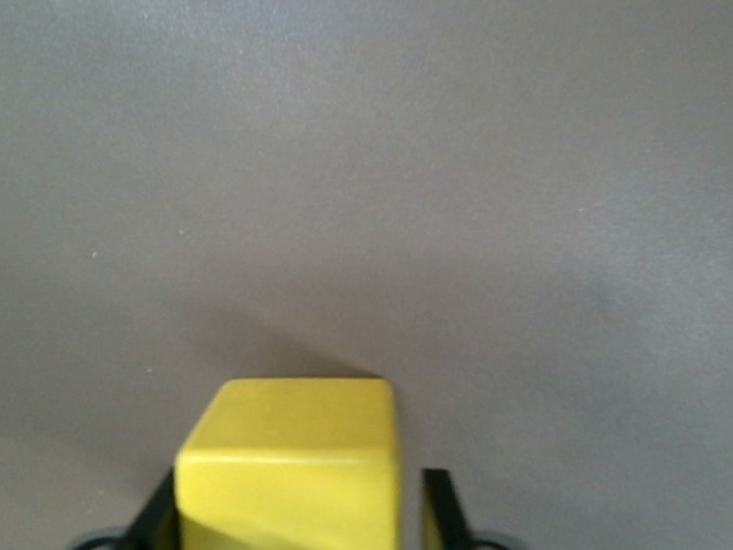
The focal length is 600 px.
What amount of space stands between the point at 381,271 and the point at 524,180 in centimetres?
4.6

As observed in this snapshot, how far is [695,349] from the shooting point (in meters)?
0.172

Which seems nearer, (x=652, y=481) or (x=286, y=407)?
(x=286, y=407)

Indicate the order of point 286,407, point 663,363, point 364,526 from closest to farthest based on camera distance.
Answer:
point 364,526 < point 286,407 < point 663,363

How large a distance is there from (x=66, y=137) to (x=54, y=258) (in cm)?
3.4

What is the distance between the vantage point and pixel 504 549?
0.371 ft

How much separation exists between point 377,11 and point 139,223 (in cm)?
8.6

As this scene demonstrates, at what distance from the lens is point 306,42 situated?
0.514 ft

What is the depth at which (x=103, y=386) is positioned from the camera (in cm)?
17.2

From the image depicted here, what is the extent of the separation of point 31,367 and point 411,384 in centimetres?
11.1

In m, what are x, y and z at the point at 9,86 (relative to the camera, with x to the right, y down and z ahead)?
(-0.096, -0.051, 0.158)

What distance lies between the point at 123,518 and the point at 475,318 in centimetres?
12.3

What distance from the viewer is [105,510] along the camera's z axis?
0.585 feet

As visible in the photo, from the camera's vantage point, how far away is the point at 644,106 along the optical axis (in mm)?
160

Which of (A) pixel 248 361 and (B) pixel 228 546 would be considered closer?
(B) pixel 228 546

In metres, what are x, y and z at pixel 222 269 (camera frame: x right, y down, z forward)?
(-0.041, -0.001, 0.166)

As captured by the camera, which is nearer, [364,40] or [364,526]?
[364,526]

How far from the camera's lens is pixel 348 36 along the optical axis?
6.15 inches

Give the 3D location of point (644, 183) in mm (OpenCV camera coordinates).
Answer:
(76, -25, 164)

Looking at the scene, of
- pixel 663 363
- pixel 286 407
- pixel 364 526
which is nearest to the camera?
pixel 364 526

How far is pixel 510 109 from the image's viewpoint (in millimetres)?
160

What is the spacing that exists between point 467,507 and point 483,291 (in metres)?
0.067

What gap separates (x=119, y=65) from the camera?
6.18 inches
